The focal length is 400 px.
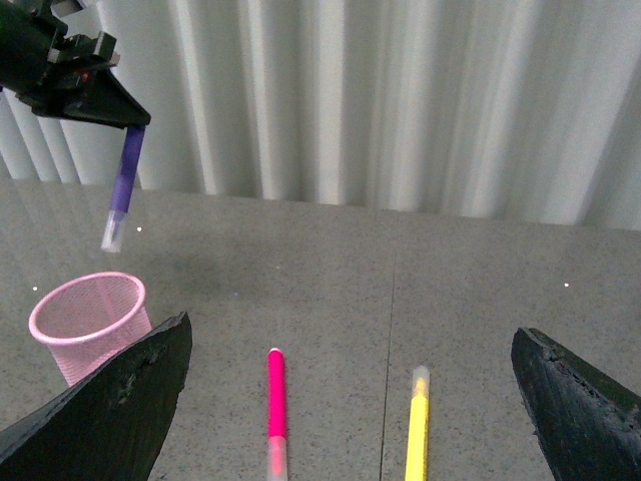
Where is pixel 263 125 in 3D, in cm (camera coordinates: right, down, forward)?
(-9.4, -19.9, 66.4)

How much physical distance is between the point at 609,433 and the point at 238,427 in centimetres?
31.2

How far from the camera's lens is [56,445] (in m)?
0.061

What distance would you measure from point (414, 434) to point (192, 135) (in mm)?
623

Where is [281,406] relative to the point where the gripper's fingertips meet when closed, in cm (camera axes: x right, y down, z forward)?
(-4.1, 11.6, 24.1)

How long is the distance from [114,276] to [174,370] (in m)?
0.306

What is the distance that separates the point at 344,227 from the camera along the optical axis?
0.624 meters

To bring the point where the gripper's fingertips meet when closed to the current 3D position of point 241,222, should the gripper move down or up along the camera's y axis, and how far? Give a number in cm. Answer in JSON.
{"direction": "up", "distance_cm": 5.8}

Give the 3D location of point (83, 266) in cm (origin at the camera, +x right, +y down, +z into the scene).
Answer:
(-32.2, 2.9, 53.9)

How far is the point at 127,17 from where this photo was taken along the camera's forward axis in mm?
611

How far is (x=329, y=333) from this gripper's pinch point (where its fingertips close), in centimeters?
33.3

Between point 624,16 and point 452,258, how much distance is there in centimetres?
36.5

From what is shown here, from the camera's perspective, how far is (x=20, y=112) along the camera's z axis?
73.9 cm

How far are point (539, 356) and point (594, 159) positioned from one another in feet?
2.014

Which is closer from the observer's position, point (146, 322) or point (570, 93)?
point (146, 322)

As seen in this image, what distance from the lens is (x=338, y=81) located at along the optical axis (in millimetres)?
600

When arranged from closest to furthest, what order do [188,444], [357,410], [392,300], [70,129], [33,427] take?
1. [33,427]
2. [188,444]
3. [357,410]
4. [392,300]
5. [70,129]

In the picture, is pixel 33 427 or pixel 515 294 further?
pixel 515 294

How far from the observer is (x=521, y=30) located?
0.521 metres

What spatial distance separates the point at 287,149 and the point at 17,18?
446 mm

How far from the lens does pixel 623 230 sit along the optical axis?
62.5cm

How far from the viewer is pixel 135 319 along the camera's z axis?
12.80 inches

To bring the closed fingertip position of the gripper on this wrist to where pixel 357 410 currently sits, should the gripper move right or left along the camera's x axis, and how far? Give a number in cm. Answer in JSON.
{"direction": "right", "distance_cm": 2.4}

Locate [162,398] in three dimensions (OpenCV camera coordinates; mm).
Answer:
(-34, 33, 85)

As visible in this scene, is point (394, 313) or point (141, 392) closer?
point (141, 392)

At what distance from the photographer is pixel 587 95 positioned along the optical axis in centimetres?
55.1

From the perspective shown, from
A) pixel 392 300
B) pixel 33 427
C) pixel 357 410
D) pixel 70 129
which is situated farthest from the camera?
pixel 70 129
